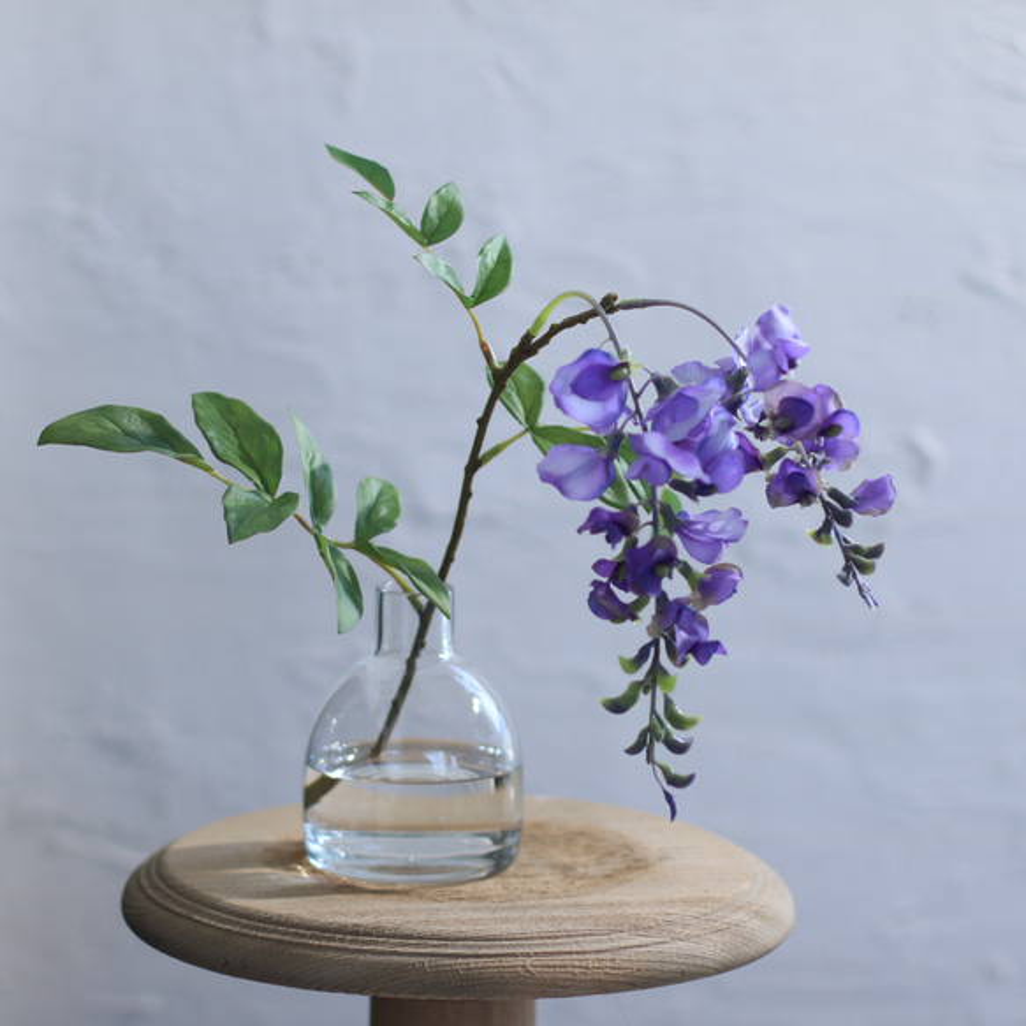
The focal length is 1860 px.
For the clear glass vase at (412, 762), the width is 0.104 m.
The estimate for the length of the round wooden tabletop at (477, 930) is 0.309 m.
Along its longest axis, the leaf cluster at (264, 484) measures 0.194 m.
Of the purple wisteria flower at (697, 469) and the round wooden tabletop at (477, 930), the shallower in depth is the purple wisteria flower.
